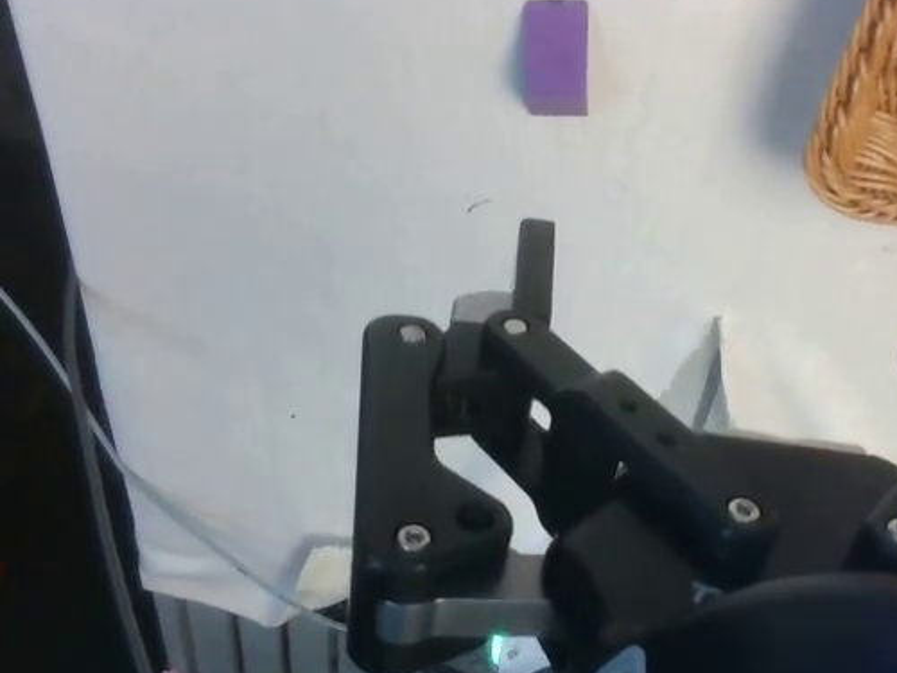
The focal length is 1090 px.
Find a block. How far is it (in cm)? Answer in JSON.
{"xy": [557, 24], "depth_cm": 50.3}
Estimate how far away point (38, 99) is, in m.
0.55
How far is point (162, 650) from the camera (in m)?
0.93
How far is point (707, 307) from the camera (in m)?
0.63
